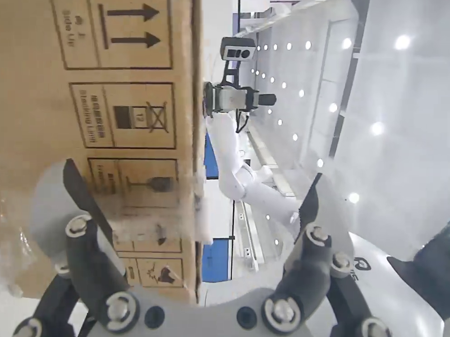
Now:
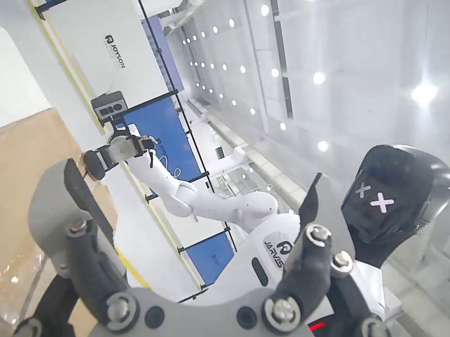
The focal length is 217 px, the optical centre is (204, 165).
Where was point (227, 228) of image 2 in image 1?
[231, 237]
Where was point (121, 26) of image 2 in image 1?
[210, 9]
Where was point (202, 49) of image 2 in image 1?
[268, 61]
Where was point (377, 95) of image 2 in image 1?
[431, 166]
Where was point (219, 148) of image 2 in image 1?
[248, 160]
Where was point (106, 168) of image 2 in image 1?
[213, 108]
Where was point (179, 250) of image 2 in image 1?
hidden
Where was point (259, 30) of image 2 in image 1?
[332, 61]
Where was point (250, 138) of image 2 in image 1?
[282, 162]
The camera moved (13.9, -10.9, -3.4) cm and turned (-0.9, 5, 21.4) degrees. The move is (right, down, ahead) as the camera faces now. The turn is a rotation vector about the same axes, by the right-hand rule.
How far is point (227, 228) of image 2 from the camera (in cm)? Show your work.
Match in image 1: (231, 237)
Lens distortion: small
Corrected for the turn = (231, 237) rotated by (0.9, -5, -21.4) degrees = (236, 221)
Parallax in x = 236 − 227 = 9 px, too small to triangulate
Depth by eye ≈ 380.3 cm
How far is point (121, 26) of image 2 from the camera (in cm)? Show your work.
Match in image 1: (210, 9)
Lens distortion: too large to triangulate
Depth by eye ≈ 236.0 cm
